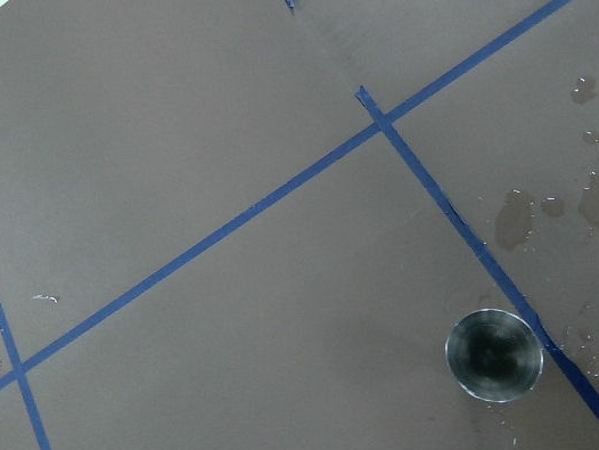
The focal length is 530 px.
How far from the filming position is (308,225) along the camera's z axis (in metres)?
0.45

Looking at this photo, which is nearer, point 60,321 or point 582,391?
point 582,391

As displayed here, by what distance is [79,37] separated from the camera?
1.865ft

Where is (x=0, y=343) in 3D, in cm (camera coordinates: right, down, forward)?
(-28.6, 11.3, 50.4)

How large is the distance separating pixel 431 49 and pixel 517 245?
0.598 ft

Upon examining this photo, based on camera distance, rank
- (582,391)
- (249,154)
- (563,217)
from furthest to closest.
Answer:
(249,154), (563,217), (582,391)

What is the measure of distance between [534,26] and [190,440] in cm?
43.9

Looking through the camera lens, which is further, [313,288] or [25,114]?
[25,114]

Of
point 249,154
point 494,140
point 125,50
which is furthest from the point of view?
point 125,50

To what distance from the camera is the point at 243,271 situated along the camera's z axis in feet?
1.49

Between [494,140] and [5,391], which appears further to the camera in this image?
[5,391]

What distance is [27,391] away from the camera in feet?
1.59

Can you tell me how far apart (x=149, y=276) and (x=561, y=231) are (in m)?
0.34

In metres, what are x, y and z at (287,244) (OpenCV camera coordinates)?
(-0.010, 0.016, 0.448)

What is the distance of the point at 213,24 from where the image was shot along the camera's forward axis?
524 millimetres

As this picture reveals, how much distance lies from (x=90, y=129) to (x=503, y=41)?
1.301ft

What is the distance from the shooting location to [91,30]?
22.29 inches

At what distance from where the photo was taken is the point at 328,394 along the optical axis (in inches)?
16.13

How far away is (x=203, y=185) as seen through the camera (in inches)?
19.06

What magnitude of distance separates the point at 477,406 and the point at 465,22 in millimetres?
311

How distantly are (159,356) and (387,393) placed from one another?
0.20 metres

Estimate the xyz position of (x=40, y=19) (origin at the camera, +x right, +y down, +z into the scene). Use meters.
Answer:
(-0.291, -0.231, 0.591)

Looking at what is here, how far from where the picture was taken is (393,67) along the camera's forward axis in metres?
0.46
